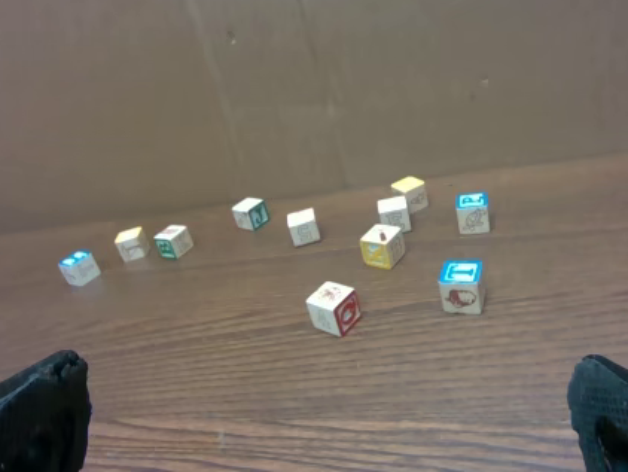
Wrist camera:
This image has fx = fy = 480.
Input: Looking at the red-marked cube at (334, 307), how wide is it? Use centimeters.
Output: About 4.7 cm
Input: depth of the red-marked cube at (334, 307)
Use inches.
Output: About 14.9 in
